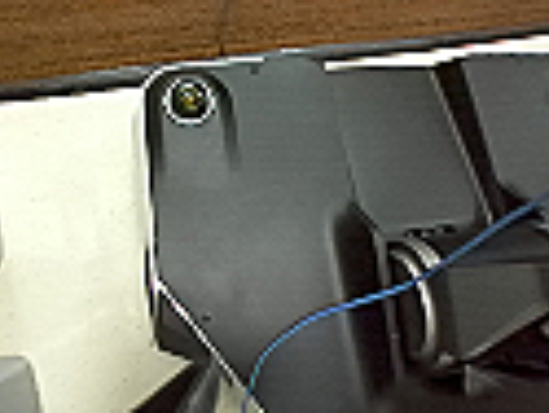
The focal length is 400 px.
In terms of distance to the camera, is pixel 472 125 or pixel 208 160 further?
pixel 472 125

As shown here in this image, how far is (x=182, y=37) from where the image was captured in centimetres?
74.1

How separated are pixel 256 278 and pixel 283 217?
0.072 metres

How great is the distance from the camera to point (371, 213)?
473mm

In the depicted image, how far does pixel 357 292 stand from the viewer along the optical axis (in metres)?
0.415

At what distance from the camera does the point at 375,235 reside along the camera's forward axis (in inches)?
15.62

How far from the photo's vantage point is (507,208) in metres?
0.493

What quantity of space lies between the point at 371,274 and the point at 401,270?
0.041 m

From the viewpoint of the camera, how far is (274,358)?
1.268 feet

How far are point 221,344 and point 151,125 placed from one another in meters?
0.242

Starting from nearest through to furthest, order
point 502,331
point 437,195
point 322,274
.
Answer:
point 502,331 < point 322,274 < point 437,195

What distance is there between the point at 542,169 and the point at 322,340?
0.373m

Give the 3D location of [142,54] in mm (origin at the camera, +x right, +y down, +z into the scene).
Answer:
(-241, -277, 728)

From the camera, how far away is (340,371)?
1.273 feet

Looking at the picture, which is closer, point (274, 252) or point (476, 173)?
point (274, 252)

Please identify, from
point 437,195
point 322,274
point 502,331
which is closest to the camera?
point 502,331

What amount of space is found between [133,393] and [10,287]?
20.2 cm

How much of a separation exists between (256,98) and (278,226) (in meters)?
0.152

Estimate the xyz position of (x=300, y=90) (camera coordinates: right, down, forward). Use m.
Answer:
(0.031, -0.138, 0.472)

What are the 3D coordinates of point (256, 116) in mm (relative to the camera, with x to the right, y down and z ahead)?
(-20, -103, 456)

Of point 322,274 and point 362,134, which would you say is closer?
point 322,274

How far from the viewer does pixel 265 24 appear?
0.778 metres

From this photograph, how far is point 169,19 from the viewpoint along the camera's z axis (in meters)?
0.737
